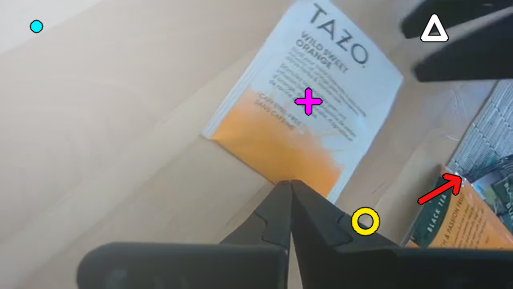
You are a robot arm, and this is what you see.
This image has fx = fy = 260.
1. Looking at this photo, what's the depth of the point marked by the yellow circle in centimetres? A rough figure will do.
12
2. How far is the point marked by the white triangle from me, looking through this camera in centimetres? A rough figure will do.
13
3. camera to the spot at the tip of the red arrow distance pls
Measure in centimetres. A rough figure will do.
13
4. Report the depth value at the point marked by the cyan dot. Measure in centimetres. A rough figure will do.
8
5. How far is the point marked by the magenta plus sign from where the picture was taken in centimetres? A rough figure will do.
11
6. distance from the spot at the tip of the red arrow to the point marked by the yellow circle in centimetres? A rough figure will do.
6
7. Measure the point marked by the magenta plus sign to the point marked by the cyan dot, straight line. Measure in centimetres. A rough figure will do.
10
